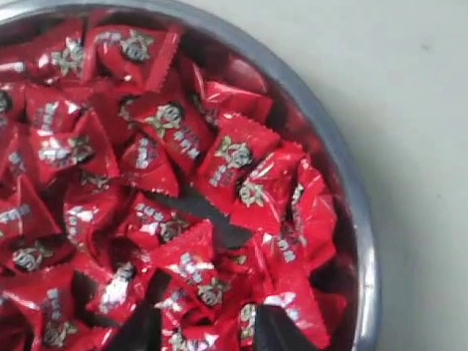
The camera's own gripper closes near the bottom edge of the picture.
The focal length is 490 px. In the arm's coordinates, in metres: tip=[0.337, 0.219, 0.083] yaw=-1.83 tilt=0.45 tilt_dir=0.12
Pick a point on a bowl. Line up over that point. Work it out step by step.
Bowl: pixel (299, 117)
Where the gripper would land: (238, 299)
Offset right in the picture ~ 0.023 m
Offset up in the picture ~ 0.072 m
Picture right, in the arm's axes = (cos(yaw), sin(yaw)) = (cos(-1.83), sin(-1.83)) = (-0.256, -0.967)
Picture up, in the arm's axes = (-sin(yaw), cos(yaw)) = (0.967, -0.256)
Move = offset right * picture right + offset up * picture up = 0.023 * (-0.256, -0.967) + 0.072 * (0.967, -0.256) = (0.064, -0.041) m
Goal = tip + move = (0.337, 0.219) + (0.064, -0.041) = (0.401, 0.178) m
Length of the move = sqrt(0.064**2 + (-0.041)**2) = 0.076 m
Lined up before the move (within 0.02 m)? 0.076 >= 0.02, so no
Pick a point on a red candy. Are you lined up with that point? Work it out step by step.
Red candy: pixel (244, 142)
Where the gripper would land: (238, 299)
Offset right in the picture ~ 0.002 m
Offset up in the picture ~ 0.065 m
Picture right, in the arm's axes = (cos(yaw), sin(yaw)) = (cos(-1.83), sin(-1.83)) = (-0.256, -0.967)
Picture up, in the arm's axes = (-sin(yaw), cos(yaw)) = (0.967, -0.256)
Move = offset right * picture right + offset up * picture up = 0.002 * (-0.256, -0.967) + 0.065 * (0.967, -0.256) = (0.062, -0.019) m
Goal = tip + move = (0.337, 0.219) + (0.062, -0.019) = (0.399, 0.200) m
Length of the move = sqrt(0.062**2 + (-0.019)**2) = 0.065 m
Lined up (within 0.02 m)? 0.065 >= 0.02, so no
